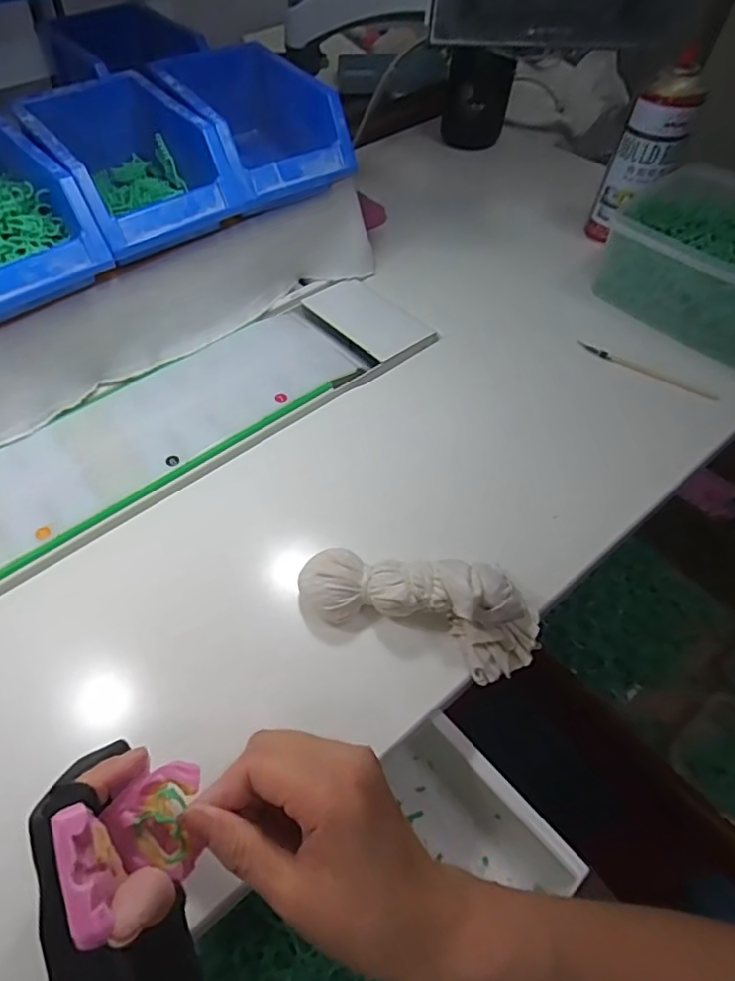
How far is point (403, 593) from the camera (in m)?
0.365
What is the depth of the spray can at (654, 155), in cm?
61.9
